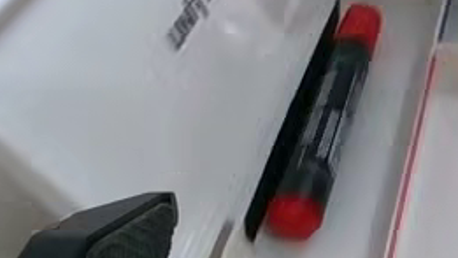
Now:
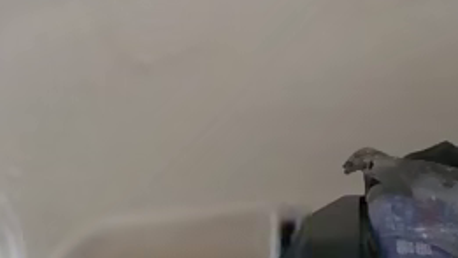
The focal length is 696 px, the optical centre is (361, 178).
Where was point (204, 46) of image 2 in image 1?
out of view
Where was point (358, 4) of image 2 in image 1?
out of view
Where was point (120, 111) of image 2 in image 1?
out of view
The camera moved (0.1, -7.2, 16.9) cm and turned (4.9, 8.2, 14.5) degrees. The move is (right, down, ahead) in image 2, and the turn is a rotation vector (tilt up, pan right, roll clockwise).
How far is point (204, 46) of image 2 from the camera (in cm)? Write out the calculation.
In image 1: out of view, so can't triangulate
Depth ≈ 23.2 cm
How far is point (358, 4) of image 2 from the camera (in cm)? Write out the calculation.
In image 1: out of view, so can't triangulate
Depth ≈ 24.1 cm
